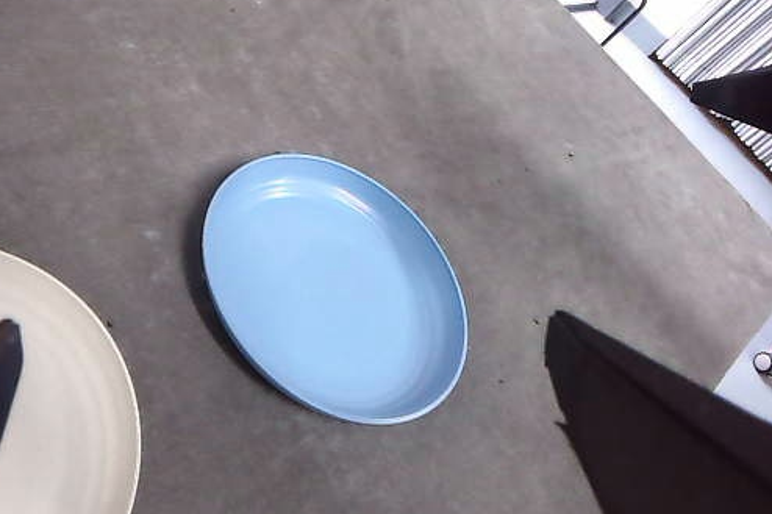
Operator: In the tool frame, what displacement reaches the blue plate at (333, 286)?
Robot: Shift 31 millimetres to the right, 178 millimetres down and 321 millimetres forward.
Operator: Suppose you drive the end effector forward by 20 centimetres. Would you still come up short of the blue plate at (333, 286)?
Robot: Yes.
